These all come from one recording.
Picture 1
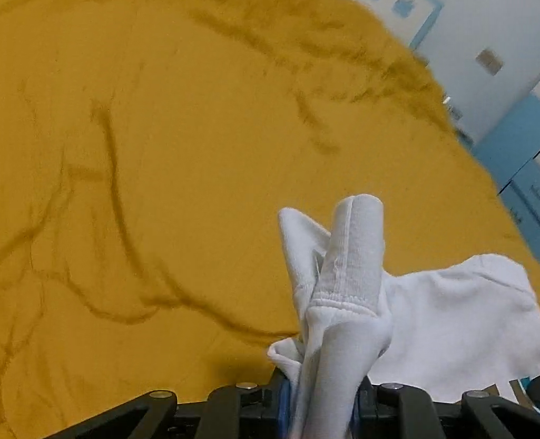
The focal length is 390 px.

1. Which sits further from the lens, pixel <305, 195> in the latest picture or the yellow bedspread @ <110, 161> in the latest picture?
Pixel <305, 195> in the latest picture.
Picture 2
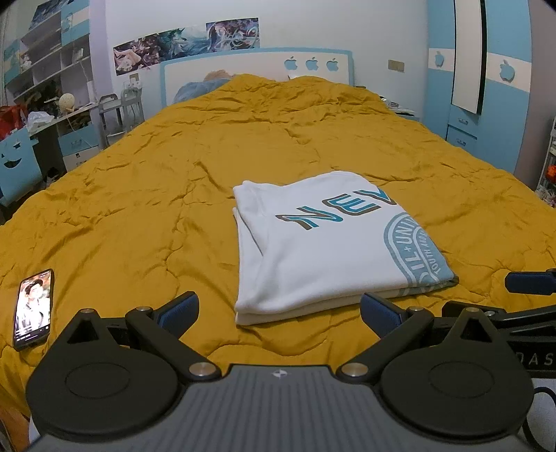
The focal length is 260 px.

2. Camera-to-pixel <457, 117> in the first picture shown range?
170 cm.
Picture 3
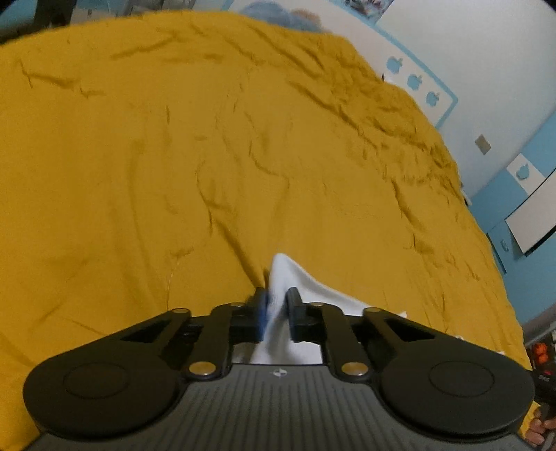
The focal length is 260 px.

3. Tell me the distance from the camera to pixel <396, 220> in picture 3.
41 cm.
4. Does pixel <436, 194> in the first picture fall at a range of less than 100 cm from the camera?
Yes.
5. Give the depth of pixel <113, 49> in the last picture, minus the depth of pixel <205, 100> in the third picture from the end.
-22 cm.
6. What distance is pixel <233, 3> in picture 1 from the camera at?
105 cm.
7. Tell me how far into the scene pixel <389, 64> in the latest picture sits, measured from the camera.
125 cm.
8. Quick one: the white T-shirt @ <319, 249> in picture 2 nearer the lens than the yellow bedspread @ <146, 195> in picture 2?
Yes.
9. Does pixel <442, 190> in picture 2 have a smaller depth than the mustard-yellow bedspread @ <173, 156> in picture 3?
No.
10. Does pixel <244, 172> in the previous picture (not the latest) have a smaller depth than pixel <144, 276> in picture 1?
No.
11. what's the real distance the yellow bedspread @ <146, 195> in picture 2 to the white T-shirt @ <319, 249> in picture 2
41 cm.
